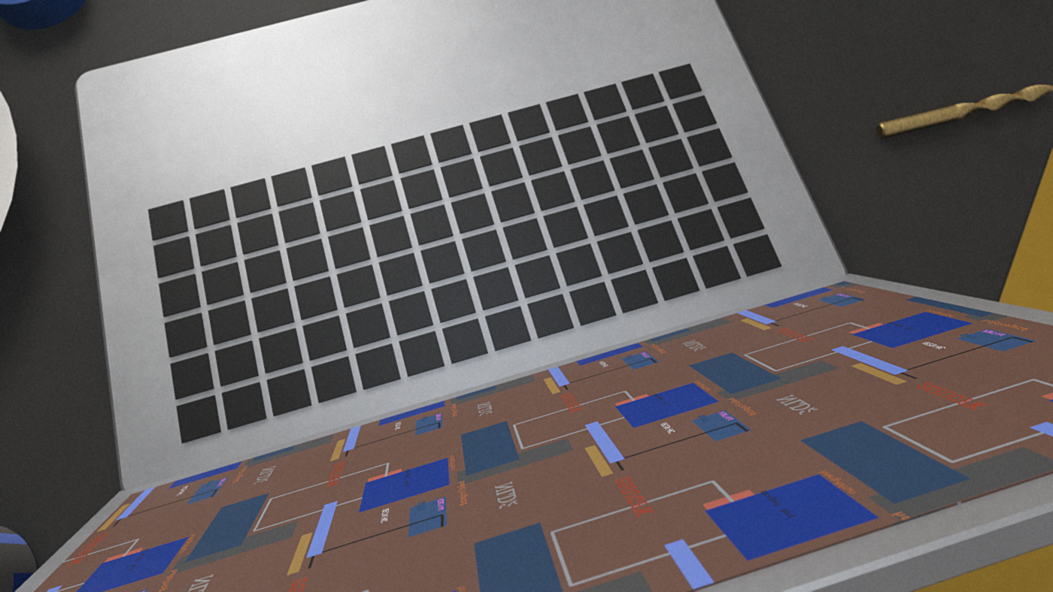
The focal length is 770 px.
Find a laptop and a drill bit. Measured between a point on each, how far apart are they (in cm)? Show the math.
Laptop: at (520, 326), depth: about 32.7 cm
Drill bit: at (957, 111), depth: about 36.5 cm
Difference across the image: about 23.1 cm
Depth difference = 36.5 - 32.7 = 3.8 cm
Total distance = sqrt(difference across the image^2 + depth difference^2) = sqrt(23.1^2 + 3.8^2) = 23.4 cm
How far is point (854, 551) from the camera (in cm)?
13.8
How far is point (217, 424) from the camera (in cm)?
31.5
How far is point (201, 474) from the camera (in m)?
0.30
